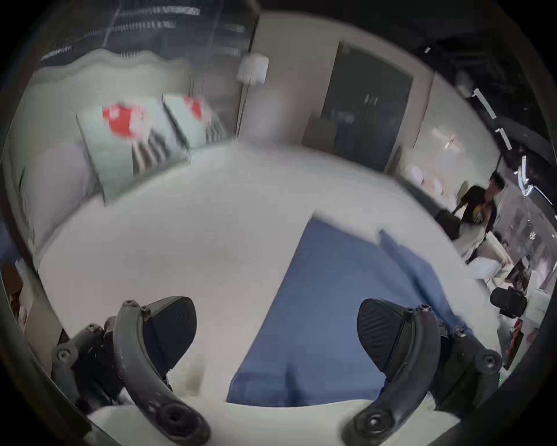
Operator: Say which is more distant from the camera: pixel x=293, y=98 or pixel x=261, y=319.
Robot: From the camera's viewpoint, the farther of pixel x=293, y=98 and pixel x=261, y=319 is pixel x=293, y=98.
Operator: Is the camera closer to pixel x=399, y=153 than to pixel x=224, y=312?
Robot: Nope.
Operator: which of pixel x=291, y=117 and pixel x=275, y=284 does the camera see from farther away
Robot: As for pixel x=291, y=117 and pixel x=275, y=284, the farther away is pixel x=291, y=117.
